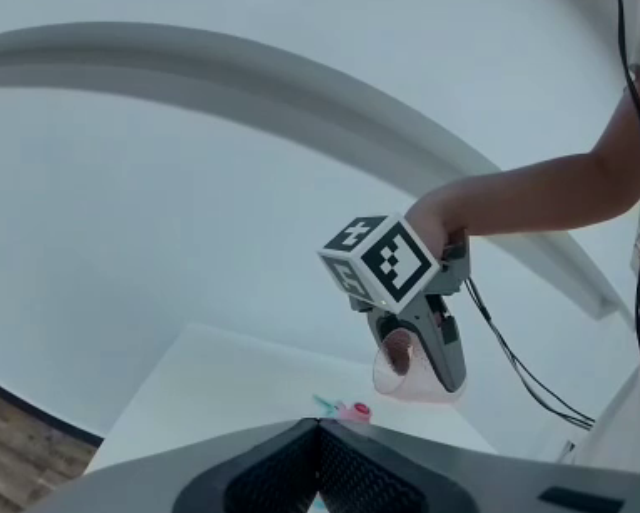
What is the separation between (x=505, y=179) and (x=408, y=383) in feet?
0.79

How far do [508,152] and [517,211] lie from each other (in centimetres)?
64.7

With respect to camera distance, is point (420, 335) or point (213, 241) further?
point (213, 241)

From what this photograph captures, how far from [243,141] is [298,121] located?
0.17m

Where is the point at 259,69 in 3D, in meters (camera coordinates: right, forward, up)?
(-0.163, 0.634, 0.528)

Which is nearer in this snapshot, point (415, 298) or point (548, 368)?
point (415, 298)

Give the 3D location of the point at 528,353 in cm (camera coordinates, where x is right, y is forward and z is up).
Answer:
(104.9, 98.9, -44.6)

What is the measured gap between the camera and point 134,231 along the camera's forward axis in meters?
0.65

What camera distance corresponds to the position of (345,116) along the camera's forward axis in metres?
0.72

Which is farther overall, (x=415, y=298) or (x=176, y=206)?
(x=176, y=206)

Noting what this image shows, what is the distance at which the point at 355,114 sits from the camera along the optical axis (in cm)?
72.5

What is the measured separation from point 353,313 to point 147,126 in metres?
0.85

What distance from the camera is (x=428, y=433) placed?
481 millimetres

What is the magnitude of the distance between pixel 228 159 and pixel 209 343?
0.50 metres

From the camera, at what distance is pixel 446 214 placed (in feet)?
0.86

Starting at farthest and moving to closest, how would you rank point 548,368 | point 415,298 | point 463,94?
point 548,368 > point 463,94 > point 415,298

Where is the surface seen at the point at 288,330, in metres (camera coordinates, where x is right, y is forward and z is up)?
(-0.099, 0.757, -0.227)

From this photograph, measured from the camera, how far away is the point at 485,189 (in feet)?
0.79

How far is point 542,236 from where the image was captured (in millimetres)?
912

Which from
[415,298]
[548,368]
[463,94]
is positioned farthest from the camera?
[548,368]

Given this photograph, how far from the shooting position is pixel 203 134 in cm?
66.2

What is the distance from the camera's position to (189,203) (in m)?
0.68

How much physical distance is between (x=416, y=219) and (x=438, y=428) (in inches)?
22.44
